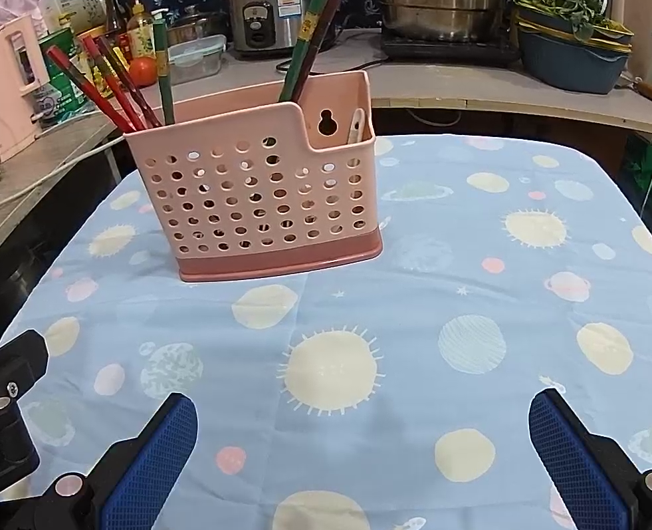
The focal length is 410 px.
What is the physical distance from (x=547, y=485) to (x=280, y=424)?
0.546ft

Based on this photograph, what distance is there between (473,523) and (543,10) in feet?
2.459

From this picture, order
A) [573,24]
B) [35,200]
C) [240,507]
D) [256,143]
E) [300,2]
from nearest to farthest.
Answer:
[240,507] < [256,143] < [35,200] < [573,24] < [300,2]

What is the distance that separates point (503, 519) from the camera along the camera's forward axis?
0.176 metres

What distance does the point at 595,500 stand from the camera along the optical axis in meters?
0.057

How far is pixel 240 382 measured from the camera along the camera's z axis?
27.2cm

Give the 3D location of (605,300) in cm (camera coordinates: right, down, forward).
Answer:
(22.5, 2.7, 27.7)

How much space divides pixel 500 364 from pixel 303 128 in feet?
0.682

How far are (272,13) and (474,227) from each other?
2.242 feet

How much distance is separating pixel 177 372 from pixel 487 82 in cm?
66.1

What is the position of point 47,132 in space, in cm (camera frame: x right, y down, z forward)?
(-53.3, -25.3, 62.2)

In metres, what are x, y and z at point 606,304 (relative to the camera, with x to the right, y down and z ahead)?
(0.223, 0.030, 0.273)

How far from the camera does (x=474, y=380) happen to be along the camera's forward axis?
0.246m

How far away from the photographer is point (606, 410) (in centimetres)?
20.9

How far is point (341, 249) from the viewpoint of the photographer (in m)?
0.346

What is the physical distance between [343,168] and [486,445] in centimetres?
21.3

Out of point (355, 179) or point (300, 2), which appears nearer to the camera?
point (355, 179)

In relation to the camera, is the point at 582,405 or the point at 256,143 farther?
the point at 256,143

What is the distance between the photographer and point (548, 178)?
1.401 ft

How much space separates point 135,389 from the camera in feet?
0.907

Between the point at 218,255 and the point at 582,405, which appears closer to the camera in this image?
the point at 582,405

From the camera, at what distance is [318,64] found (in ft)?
2.482

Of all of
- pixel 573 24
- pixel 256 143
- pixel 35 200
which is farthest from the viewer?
pixel 573 24
